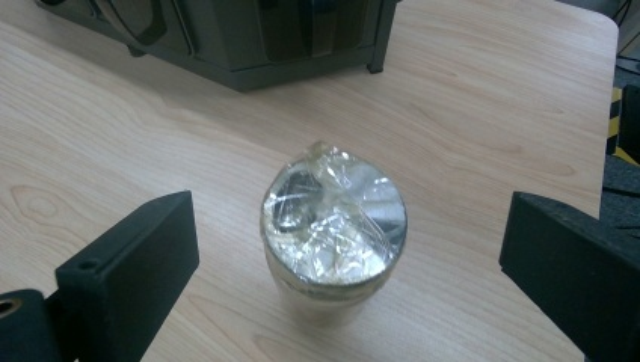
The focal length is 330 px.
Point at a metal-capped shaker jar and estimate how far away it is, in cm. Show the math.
Position in the image: (334, 214)
Edges: (274, 183), (383, 283)
Apparent size = √((383 − 274)² + (283 − 183)²) = 148 px
Physical size ≈ 5.0 cm
Depth = focal length × physical size / apparent size = 330 × 5.0 / 148 = 11.1 cm
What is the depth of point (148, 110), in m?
0.263
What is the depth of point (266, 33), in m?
0.226
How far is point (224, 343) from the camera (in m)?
0.181
